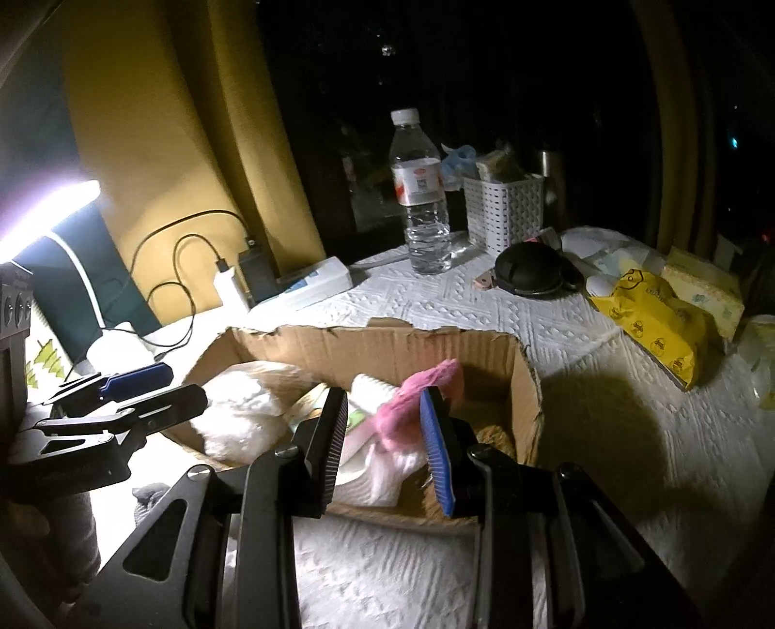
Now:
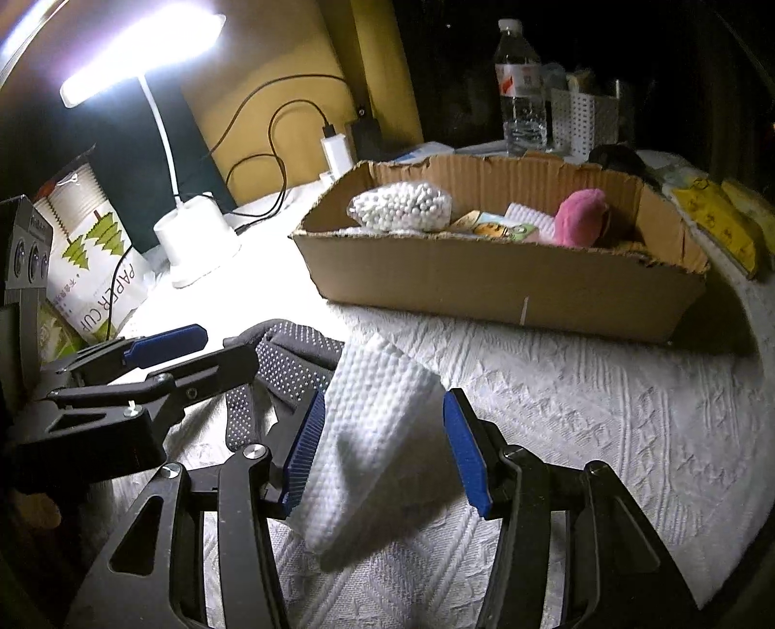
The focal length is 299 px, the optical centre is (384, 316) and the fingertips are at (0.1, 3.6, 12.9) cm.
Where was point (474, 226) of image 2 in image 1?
[310, 409]
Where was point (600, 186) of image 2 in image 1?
[459, 349]
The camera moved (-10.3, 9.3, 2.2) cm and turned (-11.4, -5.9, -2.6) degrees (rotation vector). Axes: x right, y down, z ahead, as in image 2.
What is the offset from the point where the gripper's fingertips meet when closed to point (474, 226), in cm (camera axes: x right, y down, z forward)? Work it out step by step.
Same point in image 1: (310, 409)
Lens distortion: too large to triangulate
Depth by eye ≈ 20.7 cm
Right of the camera ≈ 6.7 cm
Down from the camera ≈ -6.7 cm
From the fingertips = (right, down, depth) − fingertips = (6.7, -6.7, 20.7) − (0.1, 3.6, 12.9) = (6.6, -10.3, 7.8) cm
If I closed now, would that point be between the fingertips? no
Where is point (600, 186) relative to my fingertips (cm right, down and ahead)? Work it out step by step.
Same point in image 1: (459, 349)
Lens distortion: too large to triangulate
Depth by eye ≈ 18.1 cm
Right of the camera ≈ 17.9 cm
Down from the camera ≈ -10.8 cm
From the fingertips = (right, down, depth) − fingertips = (17.9, -10.8, 18.1) − (0.1, 3.6, 12.9) = (17.8, -14.4, 5.2) cm
If I closed now, would that point be between the fingertips? no
